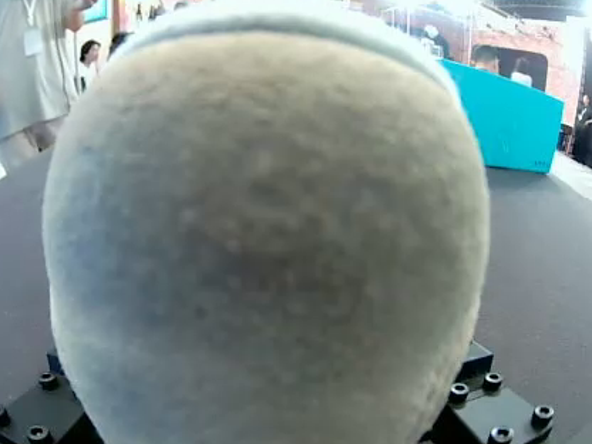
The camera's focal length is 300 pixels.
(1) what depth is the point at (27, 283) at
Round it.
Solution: ~14 centimetres
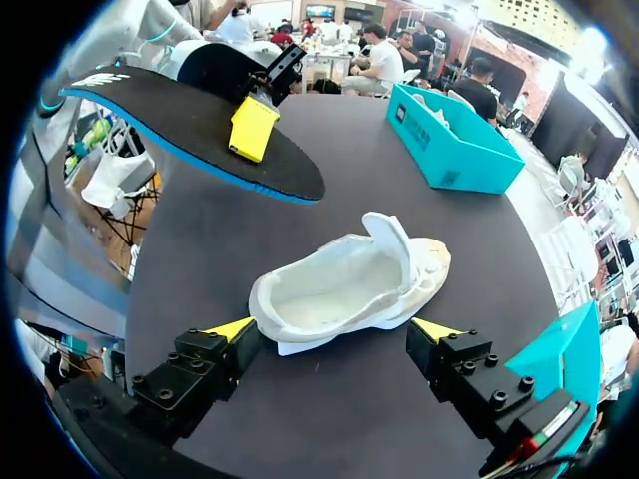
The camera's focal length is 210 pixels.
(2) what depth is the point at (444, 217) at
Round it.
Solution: ~40 centimetres
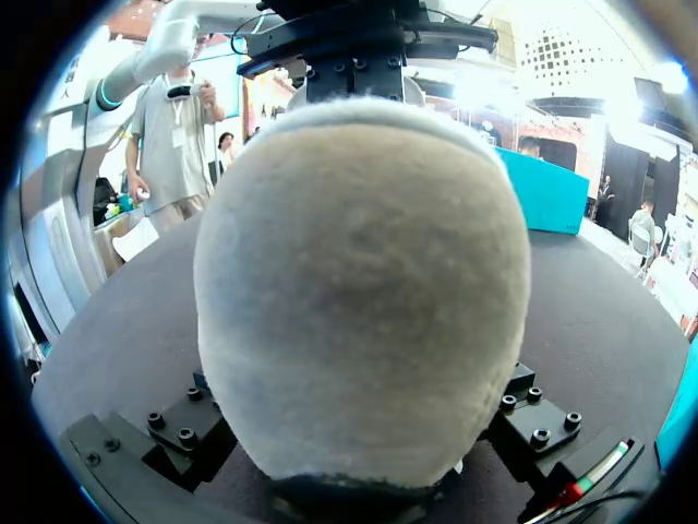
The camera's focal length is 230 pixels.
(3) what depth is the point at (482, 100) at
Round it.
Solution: ~405 centimetres
